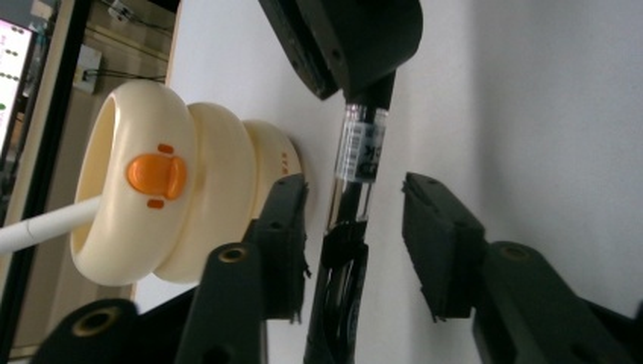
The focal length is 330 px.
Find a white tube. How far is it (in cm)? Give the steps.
Position in the image: (46, 226)
Edges: (46, 214), (54, 237)
Apparent size = √((54 − 46)² + (237 − 214)²) = 24 px
Actual size ≈ 1.2 cm
Distance from the camera = focal length × actual size / apparent size = 330 × 1.2 / 24 = 16.5 cm
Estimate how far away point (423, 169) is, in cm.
14.2
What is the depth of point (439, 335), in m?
0.124
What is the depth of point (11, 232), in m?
0.160
